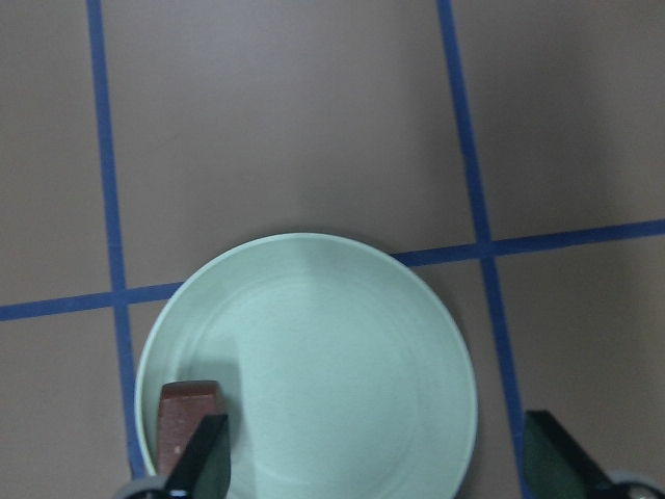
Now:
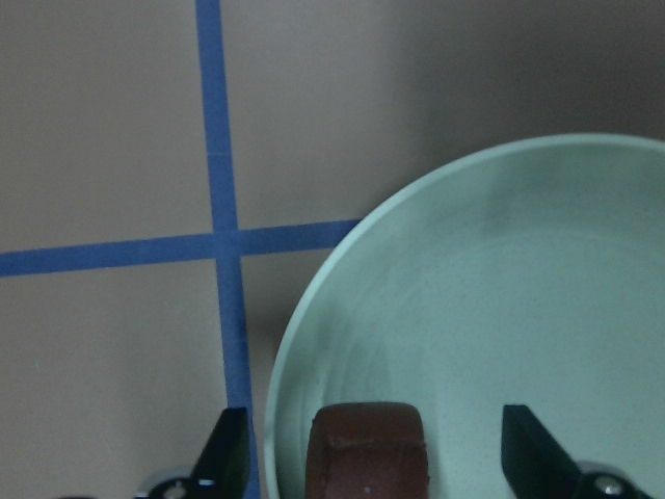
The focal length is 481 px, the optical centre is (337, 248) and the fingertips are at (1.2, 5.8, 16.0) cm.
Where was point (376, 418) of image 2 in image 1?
[191, 386]
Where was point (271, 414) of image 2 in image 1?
[139, 390]
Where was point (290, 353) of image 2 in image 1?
[149, 356]
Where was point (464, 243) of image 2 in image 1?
[254, 292]
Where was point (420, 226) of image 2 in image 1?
[225, 282]
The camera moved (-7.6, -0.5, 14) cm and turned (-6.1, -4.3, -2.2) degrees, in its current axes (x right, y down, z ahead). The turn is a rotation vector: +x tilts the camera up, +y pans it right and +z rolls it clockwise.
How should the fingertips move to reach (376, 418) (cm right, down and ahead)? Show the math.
Same point in image 1: (191, 386)
Lens distortion: small
Without the rotation = (191, 386) rotated by (6.1, 4.3, 2.2) degrees = (229, 325)
Disparity in x = 229 - 376 = -147 px
Pixels from centre = 229 - 337 = -108 px
Depth = (focal length * move right - pixels from centre * move ahead) / disparity = (481 * (-7.6) - (-108) * 14) / (-147) = (-3655.6 - (-1512)) / (-147) = -2143.6 / (-147) = 14.6 cm
Right of the camera = (x - centre x) * depth / focal length = (376 - 337) * 14.6 / 481 = 1.2 cm
Down from the camera = (y - centre y) * depth / focal length = (418 - 248) * 14.6 / 481 = 5.2 cm
Offset = (right, down, depth) - fingertips = (1.2, 5.2, 14.6) - (1.2, 5.8, 16.0) = (0.0, -0.6, -1.4) cm
Between the fingers? yes
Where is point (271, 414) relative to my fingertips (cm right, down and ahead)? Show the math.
Same point in image 1: (139, 390)
Lens distortion: small
Without the rotation = (139, 390) rotated by (6.1, 4.3, 2.2) degrees = (180, 326)
Disparity in x = 180 - 271 = -91 px
Pixels from centre = 180 - 337 = -157 px
Depth = (focal length * move right - pixels from centre * move ahead) / disparity = (481 * (-7.6) - (-157) * 14) / (-91) = (-3655.6 - (-2198)) / (-91) = -1457.6 / (-91) = 16.0 cm
Right of the camera = (x - centre x) * depth / focal length = (271 - 337) * 16.0 / 481 = -2.2 cm
Down from the camera = (y - centre y) * depth / focal length = (414 - 248) * 16.0 / 481 = 5.5 cm
Offset = (right, down, depth) - fingertips = (-2.2, 5.5, 16.0) - (1.2, 5.8, 16.0) = (-3.4, -0.3, 0.0) cm
Between the fingers? maybe
